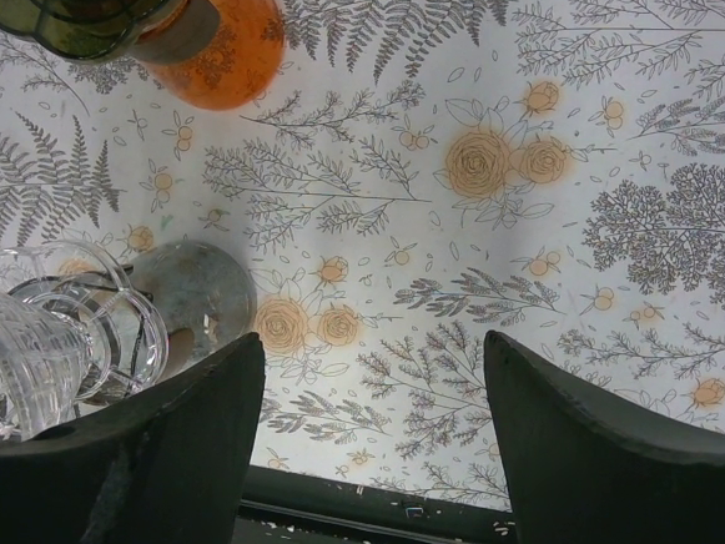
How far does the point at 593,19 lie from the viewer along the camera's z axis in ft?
0.96

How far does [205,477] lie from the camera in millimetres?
99

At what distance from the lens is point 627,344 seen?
313 millimetres

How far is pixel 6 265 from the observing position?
0.37 metres

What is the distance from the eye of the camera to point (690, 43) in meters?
0.29

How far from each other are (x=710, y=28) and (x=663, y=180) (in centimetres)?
9.1

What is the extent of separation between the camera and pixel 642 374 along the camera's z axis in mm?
314

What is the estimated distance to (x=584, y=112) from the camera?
0.30 metres

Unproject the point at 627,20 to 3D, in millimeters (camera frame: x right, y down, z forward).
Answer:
(160, -152, 291)

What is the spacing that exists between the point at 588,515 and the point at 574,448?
1.0 centimetres

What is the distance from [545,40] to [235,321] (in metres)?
0.27

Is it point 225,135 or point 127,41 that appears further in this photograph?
point 225,135

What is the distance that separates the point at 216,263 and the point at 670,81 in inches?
12.15

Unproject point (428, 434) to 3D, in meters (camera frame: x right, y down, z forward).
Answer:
(0.046, 0.114, 0.338)

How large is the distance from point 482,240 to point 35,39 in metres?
0.25

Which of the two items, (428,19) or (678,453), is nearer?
(678,453)

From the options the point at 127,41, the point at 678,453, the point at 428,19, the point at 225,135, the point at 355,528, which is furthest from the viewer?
the point at 355,528

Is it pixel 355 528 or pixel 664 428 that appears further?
pixel 355 528

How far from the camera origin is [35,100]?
1.140 ft

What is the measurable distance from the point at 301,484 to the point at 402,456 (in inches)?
3.16

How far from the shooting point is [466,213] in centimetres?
31.7

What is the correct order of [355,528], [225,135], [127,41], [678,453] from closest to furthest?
[678,453] → [127,41] → [225,135] → [355,528]

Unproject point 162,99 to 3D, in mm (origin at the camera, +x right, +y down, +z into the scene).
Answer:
(-135, -117, 335)
